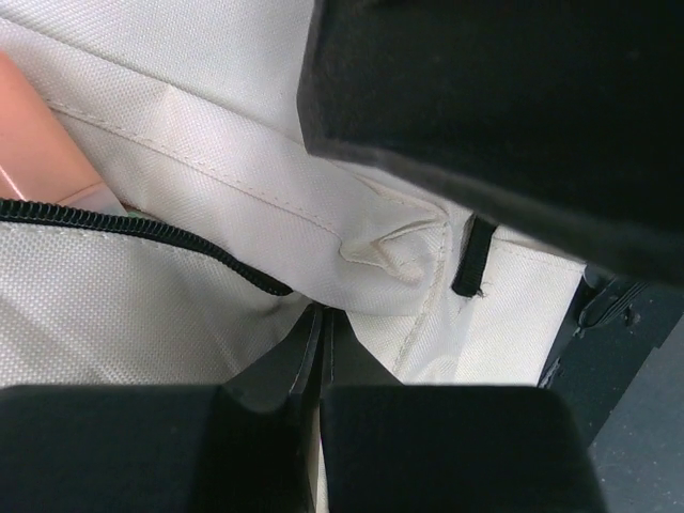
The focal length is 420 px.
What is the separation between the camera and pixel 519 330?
0.183m

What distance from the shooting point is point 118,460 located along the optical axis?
0.030 metres

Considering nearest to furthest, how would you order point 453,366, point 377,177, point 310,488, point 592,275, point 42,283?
1. point 310,488
2. point 42,283
3. point 377,177
4. point 453,366
5. point 592,275

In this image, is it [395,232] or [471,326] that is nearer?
[395,232]

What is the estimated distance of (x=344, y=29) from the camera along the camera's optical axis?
6.0 centimetres

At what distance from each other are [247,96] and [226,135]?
0.014m

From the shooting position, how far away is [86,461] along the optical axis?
30 millimetres

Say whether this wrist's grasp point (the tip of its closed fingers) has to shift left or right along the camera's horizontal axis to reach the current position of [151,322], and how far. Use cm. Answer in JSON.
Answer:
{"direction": "left", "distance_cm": 5.0}

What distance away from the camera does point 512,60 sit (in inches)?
1.59

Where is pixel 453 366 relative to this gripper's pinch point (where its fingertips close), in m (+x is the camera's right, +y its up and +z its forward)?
(0.051, -0.024, 0.023)

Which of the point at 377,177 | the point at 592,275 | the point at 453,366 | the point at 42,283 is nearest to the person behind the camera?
the point at 42,283

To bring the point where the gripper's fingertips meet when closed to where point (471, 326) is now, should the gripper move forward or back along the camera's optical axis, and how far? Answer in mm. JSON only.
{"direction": "forward", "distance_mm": 23}

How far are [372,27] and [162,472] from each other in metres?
0.056

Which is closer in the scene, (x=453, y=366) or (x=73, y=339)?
(x=73, y=339)

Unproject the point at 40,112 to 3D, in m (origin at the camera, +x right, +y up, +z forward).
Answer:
(-0.078, 0.038, 0.105)

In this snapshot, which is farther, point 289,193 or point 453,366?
point 453,366

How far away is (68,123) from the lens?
0.118 m

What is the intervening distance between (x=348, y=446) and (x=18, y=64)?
0.450 feet

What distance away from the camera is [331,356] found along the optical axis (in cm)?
9.6

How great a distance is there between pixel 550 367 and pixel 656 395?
0.089 meters

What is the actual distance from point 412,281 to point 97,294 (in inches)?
3.75

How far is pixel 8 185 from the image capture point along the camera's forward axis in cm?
10.1

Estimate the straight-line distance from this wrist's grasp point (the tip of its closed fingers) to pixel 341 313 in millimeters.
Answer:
18

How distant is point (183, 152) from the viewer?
0.408 feet

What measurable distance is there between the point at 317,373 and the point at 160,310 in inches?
2.26

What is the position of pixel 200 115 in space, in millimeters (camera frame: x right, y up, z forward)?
(-44, 44, 125)

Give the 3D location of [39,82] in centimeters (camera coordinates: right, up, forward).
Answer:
(-8.5, 4.9, 11.4)
